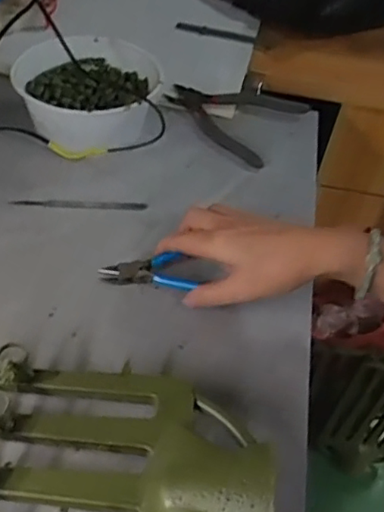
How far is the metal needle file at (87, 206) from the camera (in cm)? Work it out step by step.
Edge pixels: (9, 202), (147, 207)
Physical size ≈ 14.7 cm
Size in pixels = √((147 - 9)² + (207 - 202)²) = 138 px
Focal length ≈ 590 px
Depth = focal length · physical size / size in pixels = 590 · 14.7 / 138 = 62.8 cm
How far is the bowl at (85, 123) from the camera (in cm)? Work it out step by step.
Edge pixels: (10, 83), (162, 83)
Physical size ≈ 17.9 cm
Size in pixels = 162 - 10 = 152 px
Depth = focal length · physical size / size in pixels = 590 · 17.9 / 152 = 69.5 cm
